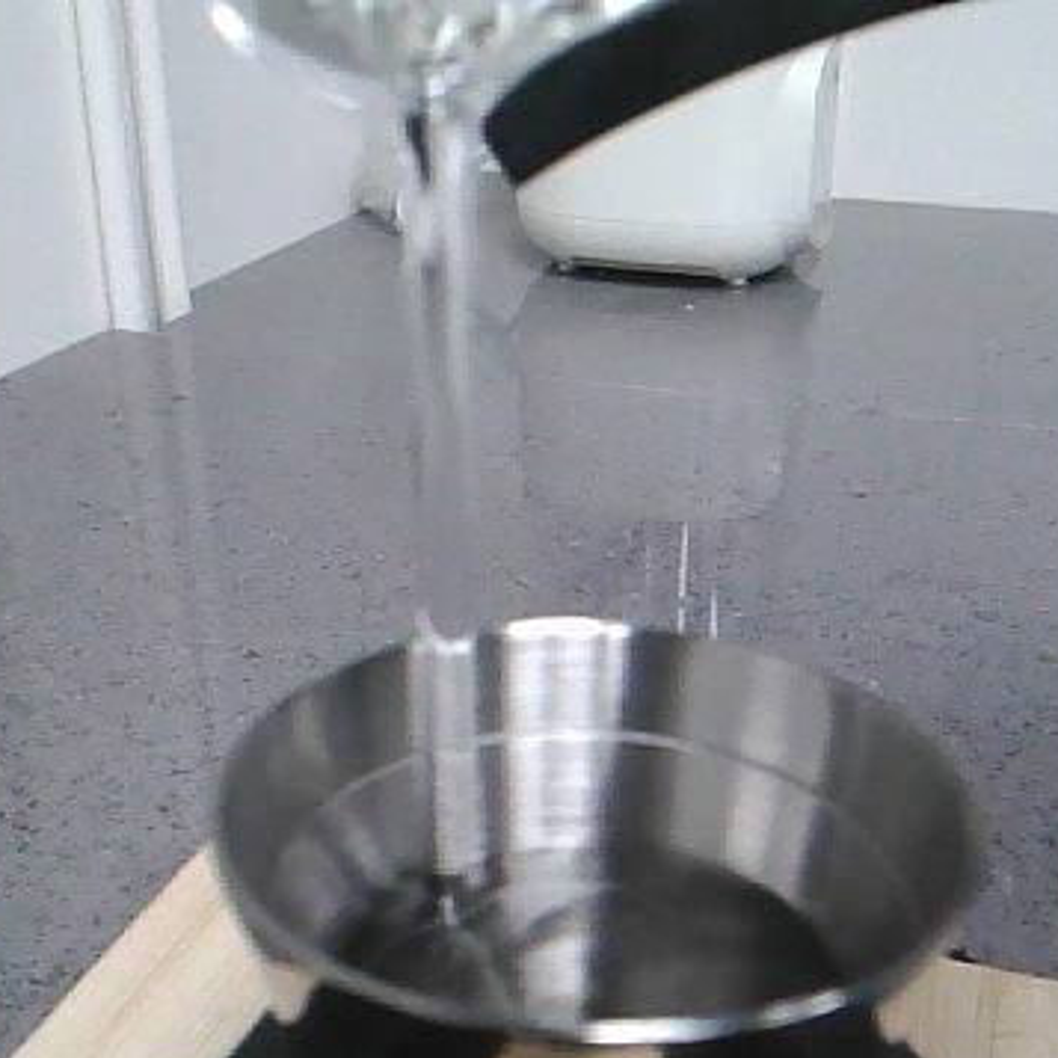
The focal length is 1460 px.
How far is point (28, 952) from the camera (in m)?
0.362
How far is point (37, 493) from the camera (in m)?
0.630
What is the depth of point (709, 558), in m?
0.595
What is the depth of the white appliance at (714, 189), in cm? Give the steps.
Physical size ≈ 20.7 cm
Edges: (559, 260), (834, 135)
Size in the image = √((834 − 559)² + (260 − 135)²) = 302 px
Depth = focal length × physical size ÷ size in the image = 1460 × 20.7 ÷ 302 = 100.1 cm
